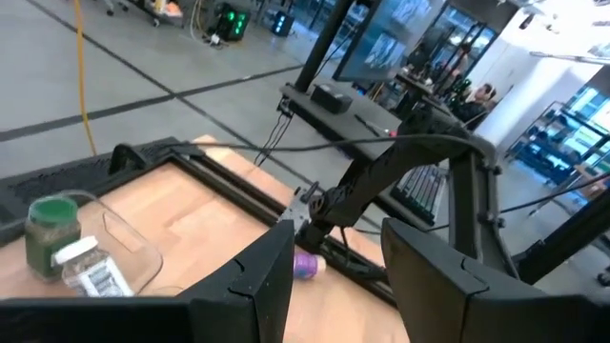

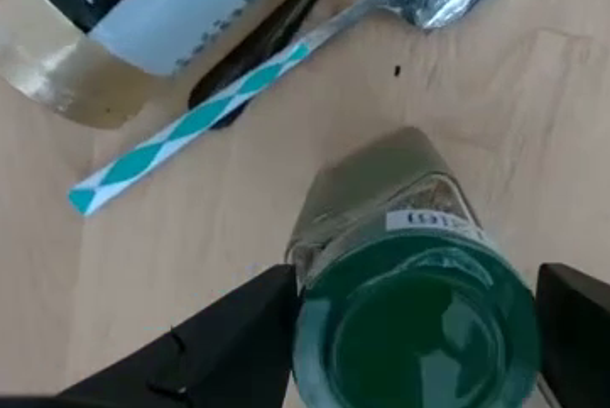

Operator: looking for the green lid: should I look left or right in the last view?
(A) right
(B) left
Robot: (A)
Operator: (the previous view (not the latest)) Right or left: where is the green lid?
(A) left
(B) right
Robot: (A)
